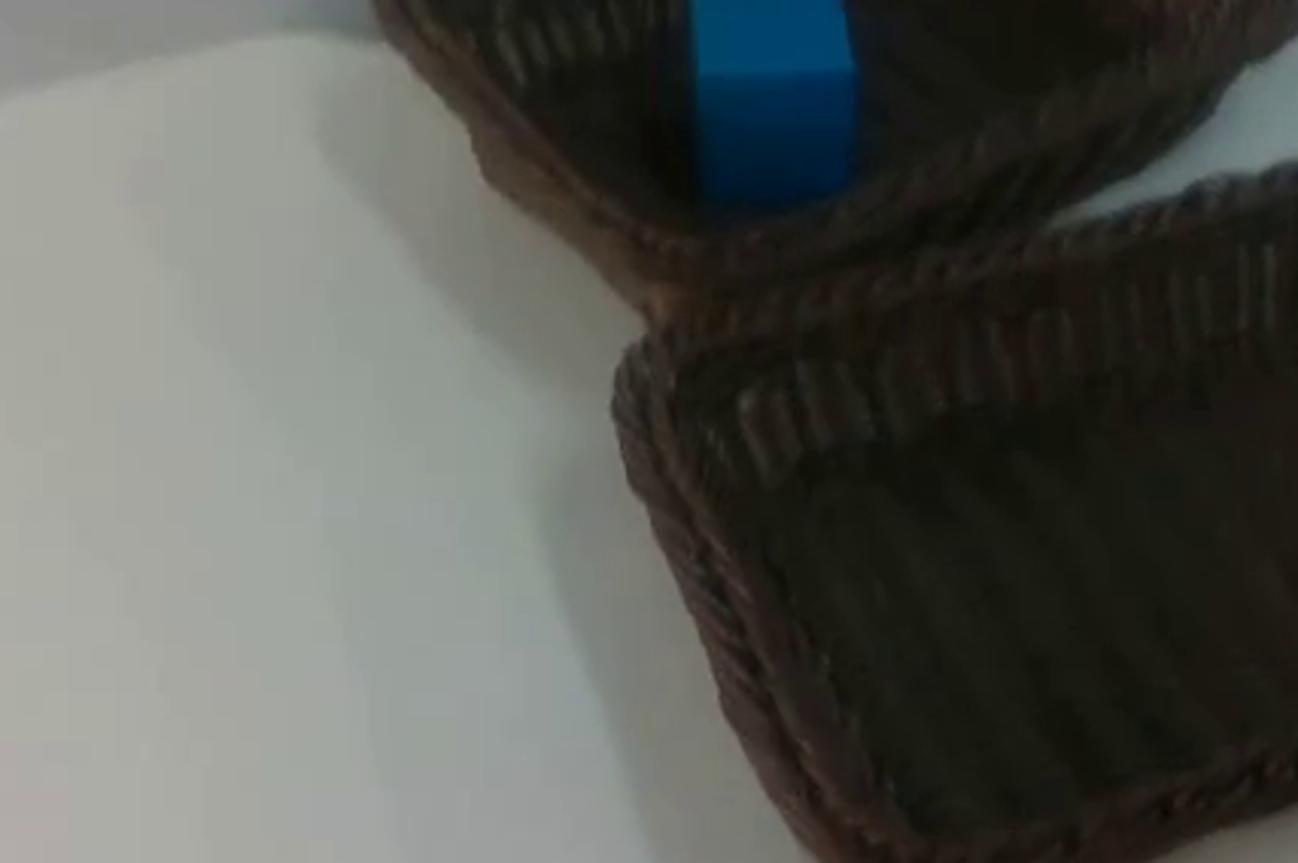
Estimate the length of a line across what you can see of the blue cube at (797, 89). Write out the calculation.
Actual size ≈ 5.1 cm
Endpoints: (694, 95), (855, 87)
Size in the image = √((855 - 694)² + (95 - 87)²) = 161 px
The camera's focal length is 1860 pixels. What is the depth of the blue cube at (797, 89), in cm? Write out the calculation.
Depth = focal length × actual size / size in the image = 1860 × 5.1 / 161 = 58.9 cm
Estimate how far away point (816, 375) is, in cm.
53.5
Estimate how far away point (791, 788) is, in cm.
42.1
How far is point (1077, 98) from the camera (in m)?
0.581
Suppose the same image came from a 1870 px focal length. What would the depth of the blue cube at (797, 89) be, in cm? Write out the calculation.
Depth = focal length × actual size / size in the image = 1870 × 5.1 / 161 = 59.2 cm
